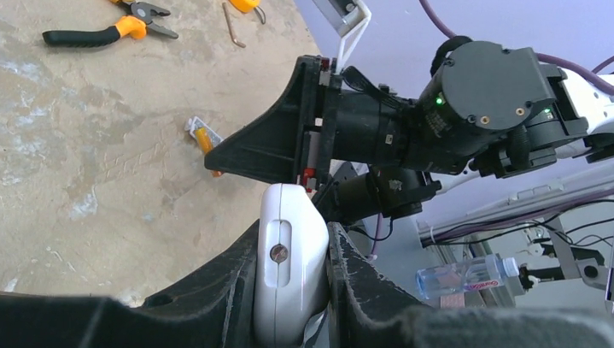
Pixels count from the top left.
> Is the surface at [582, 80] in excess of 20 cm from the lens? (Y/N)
Y
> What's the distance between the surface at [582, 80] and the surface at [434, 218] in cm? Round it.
58 cm
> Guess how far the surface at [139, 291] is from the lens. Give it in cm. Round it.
27 cm
